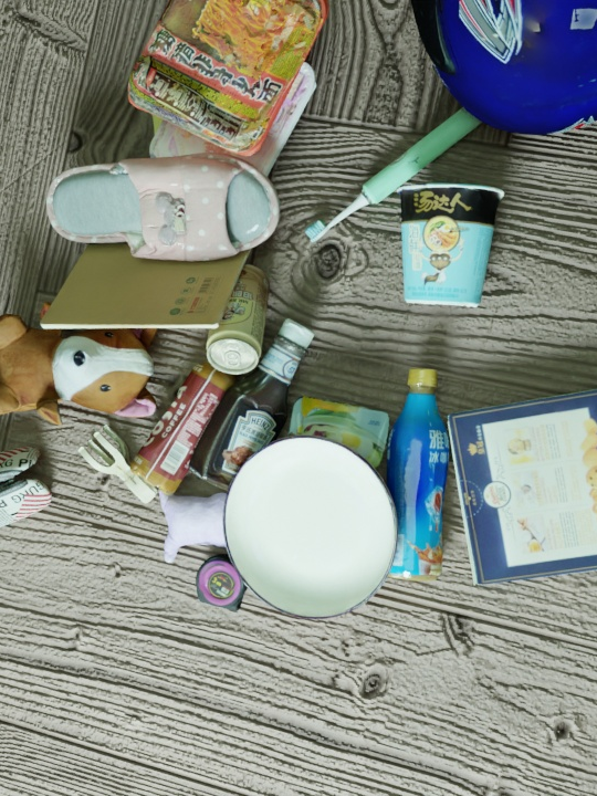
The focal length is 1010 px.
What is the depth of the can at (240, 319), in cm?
108.9
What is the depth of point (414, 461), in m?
1.03
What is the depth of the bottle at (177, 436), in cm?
111.6
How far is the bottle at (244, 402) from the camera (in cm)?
109.8
